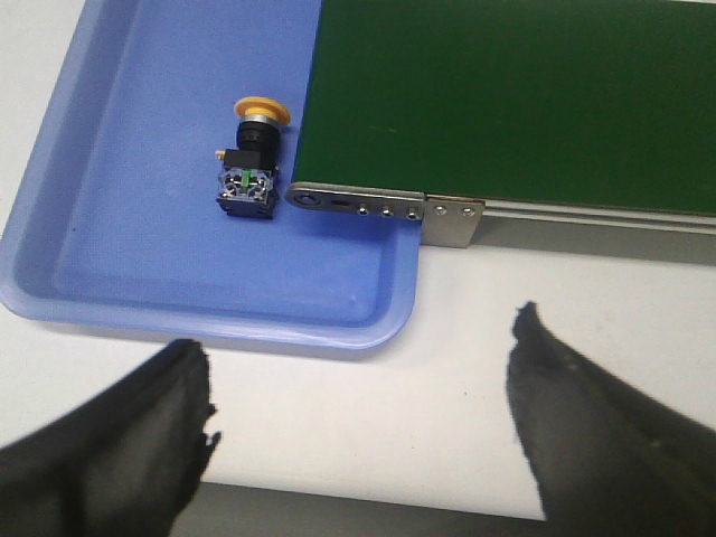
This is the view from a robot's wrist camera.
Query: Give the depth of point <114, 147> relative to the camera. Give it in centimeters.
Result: Approximately 39.9 centimeters
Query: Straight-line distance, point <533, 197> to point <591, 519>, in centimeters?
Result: Approximately 23.4 centimeters
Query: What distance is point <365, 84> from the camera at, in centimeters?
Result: Approximately 33.7 centimeters
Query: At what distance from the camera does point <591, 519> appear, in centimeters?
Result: Approximately 9.0 centimeters
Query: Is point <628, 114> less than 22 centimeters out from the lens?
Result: No
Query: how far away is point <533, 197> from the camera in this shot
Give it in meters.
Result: Approximately 0.305 meters
